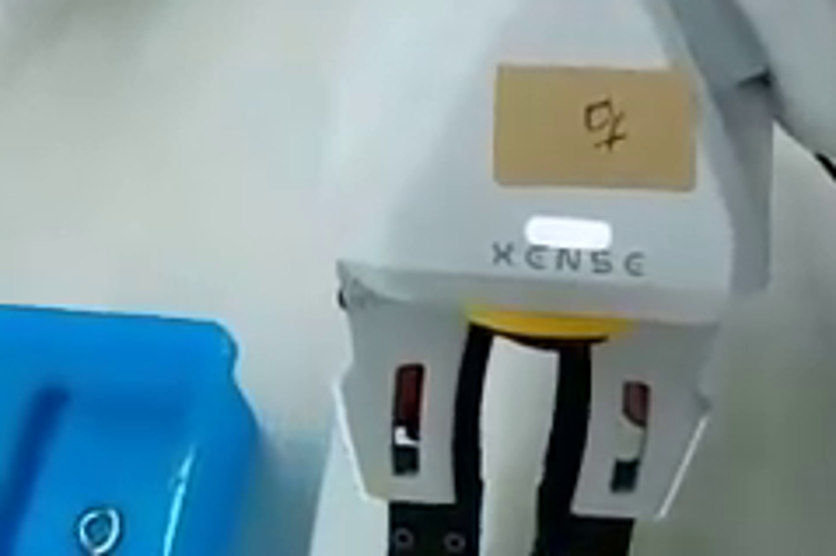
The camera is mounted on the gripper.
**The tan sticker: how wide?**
Something like 0.015 m.

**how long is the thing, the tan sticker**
Maybe 0.025 m.

